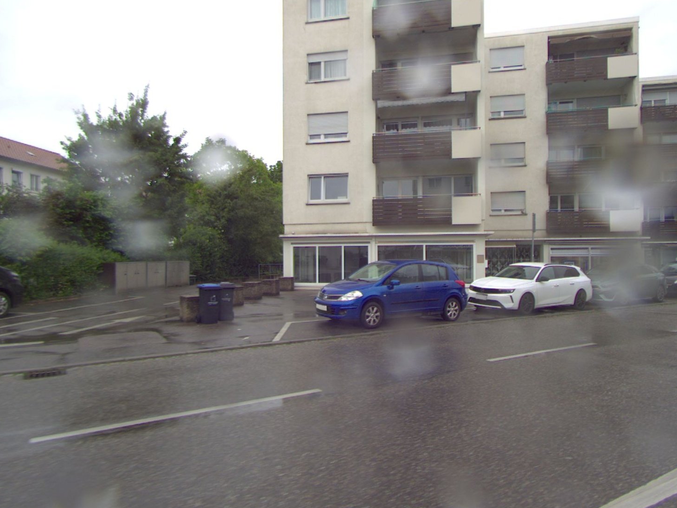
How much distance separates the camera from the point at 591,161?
85.3ft

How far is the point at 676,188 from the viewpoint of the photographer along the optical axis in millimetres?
34098

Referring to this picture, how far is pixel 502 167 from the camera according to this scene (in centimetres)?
2736

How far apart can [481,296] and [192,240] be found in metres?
17.9

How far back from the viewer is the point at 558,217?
2642 centimetres

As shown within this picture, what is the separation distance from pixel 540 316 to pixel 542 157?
17.5 m

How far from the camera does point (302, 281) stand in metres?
21.4

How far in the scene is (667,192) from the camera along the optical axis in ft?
112

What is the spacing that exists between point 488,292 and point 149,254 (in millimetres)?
15361

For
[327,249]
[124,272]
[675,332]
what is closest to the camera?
[675,332]

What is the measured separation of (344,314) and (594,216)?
21.6 m

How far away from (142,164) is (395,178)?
1228cm

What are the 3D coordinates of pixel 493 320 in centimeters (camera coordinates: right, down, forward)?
(384, 160, 1145)

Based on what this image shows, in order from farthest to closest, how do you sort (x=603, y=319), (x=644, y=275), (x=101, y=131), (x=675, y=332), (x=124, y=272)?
(x=101, y=131)
(x=124, y=272)
(x=644, y=275)
(x=603, y=319)
(x=675, y=332)

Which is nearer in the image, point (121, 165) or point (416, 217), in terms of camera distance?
point (416, 217)

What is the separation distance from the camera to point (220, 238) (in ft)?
98.5

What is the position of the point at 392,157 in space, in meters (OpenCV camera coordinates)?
(2.38, -4.14, 20.39)

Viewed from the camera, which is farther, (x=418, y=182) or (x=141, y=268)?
(x=418, y=182)

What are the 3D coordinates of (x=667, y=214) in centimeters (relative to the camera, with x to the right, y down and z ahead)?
(2835, -327, 3996)

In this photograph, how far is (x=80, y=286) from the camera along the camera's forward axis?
17627 mm

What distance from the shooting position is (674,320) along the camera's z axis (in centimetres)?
1089

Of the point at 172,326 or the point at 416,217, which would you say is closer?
the point at 172,326

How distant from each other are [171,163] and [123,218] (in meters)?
3.77
